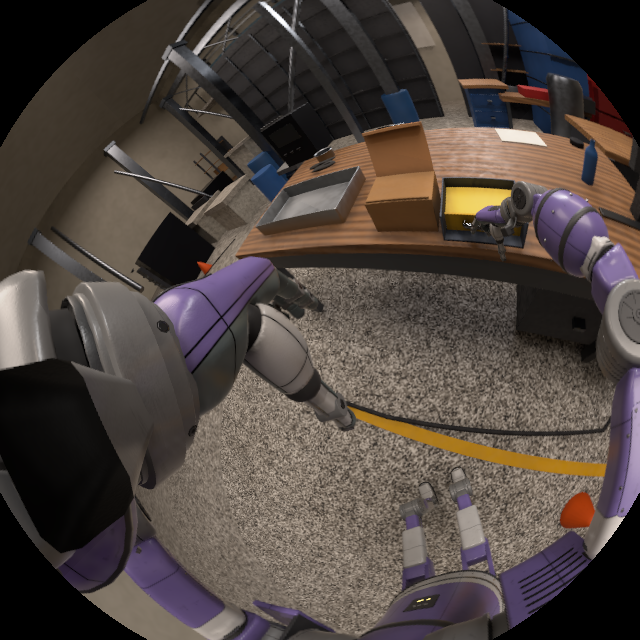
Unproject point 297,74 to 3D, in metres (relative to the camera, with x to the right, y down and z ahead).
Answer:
(-0.469, -5.116, 2.450)

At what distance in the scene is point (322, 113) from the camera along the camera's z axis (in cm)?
340.6

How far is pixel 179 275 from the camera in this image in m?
3.771

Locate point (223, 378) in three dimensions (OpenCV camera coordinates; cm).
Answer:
(-3.2, 1.9, 6.6)

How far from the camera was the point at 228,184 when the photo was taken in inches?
167.56

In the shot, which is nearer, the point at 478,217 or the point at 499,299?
the point at 478,217

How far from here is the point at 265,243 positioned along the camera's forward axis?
1124 millimetres

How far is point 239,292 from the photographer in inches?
3.30

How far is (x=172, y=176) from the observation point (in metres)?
6.129

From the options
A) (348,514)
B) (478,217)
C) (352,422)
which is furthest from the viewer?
(348,514)

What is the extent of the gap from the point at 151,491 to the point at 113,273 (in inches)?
153.34

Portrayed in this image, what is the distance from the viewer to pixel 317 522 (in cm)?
105.3

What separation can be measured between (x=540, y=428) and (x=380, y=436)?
3.308 ft

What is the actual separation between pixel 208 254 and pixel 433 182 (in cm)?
471.6

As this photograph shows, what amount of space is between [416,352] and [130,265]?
9156mm

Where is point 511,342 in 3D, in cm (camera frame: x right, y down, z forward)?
(116.4, 13.7, 96.8)

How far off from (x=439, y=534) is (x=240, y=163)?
621.7cm

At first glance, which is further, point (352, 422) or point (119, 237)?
point (119, 237)

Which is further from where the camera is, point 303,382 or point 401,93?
point 401,93

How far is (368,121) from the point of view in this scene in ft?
10.727

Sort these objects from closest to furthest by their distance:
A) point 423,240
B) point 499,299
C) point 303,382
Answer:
point 303,382 < point 423,240 < point 499,299

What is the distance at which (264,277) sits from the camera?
11.1 centimetres

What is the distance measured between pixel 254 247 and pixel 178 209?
5877 mm
